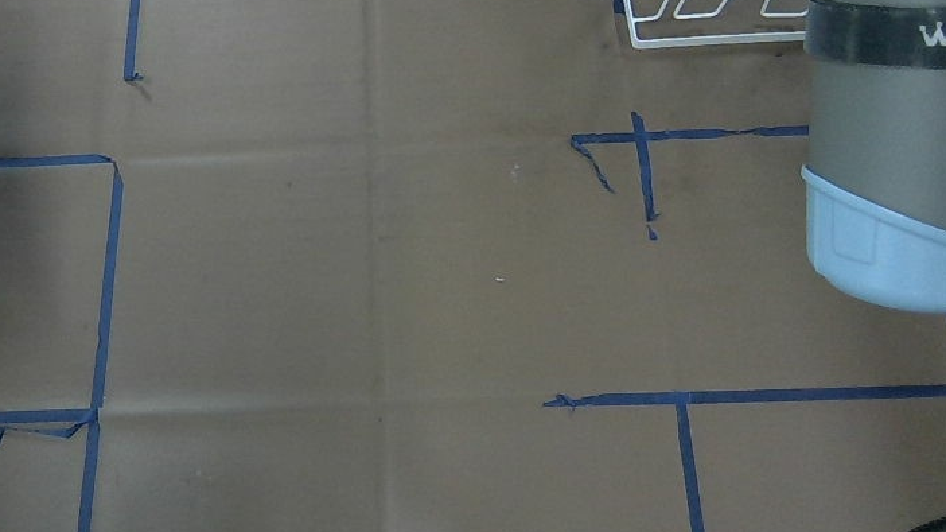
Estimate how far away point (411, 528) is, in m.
0.74
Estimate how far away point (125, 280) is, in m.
0.84
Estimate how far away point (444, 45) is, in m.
0.93
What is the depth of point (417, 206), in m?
0.86
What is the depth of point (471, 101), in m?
0.90
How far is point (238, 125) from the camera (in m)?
0.90
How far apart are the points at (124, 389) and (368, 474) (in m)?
0.22
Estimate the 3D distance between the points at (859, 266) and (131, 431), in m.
0.60
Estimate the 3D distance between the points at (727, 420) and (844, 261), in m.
0.46
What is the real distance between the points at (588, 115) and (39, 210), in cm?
52.3
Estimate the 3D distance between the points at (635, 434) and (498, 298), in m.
0.16
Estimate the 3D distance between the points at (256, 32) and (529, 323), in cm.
39.4
